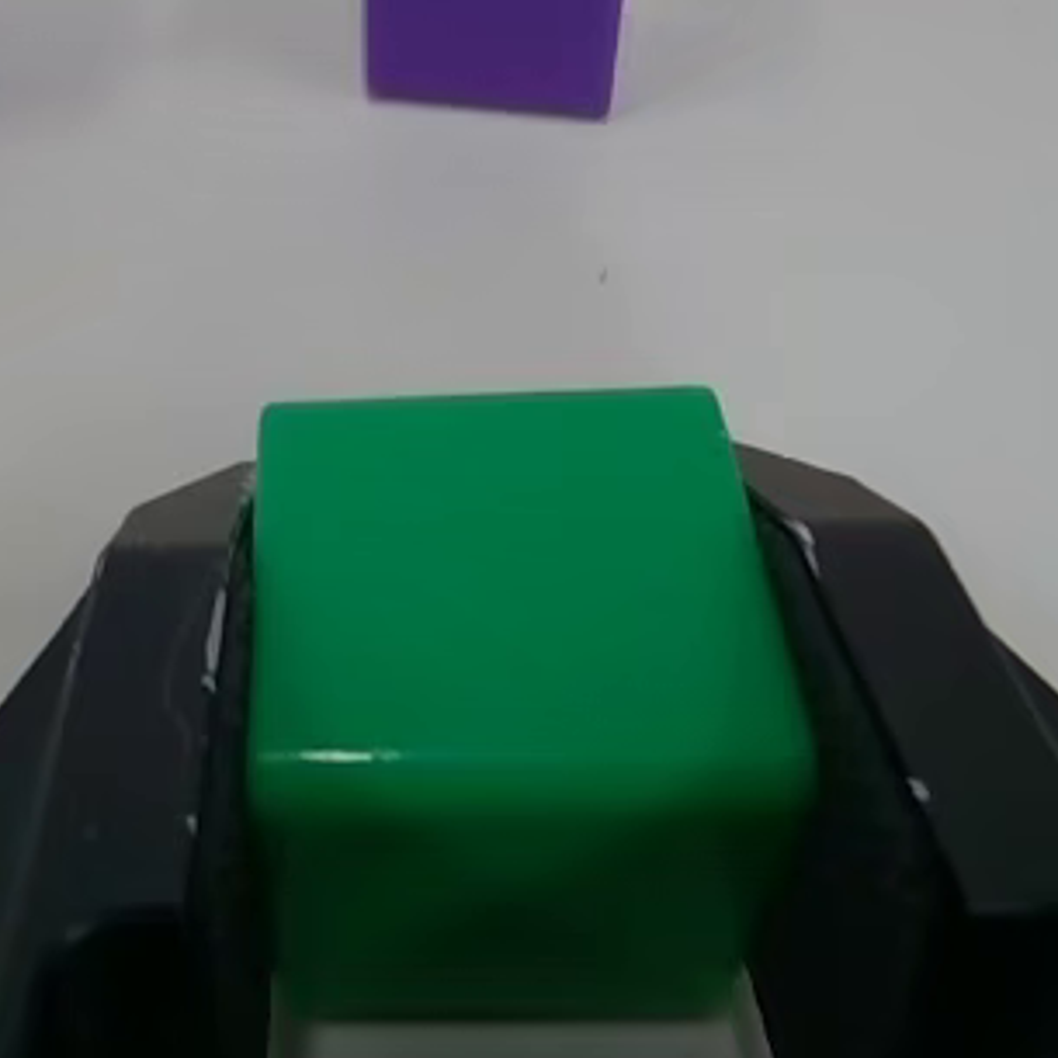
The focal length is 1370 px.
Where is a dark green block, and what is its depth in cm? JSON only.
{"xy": [529, 740], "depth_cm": 6.8}
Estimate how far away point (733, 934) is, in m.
0.08
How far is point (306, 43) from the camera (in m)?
0.18
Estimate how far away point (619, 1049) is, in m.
0.08
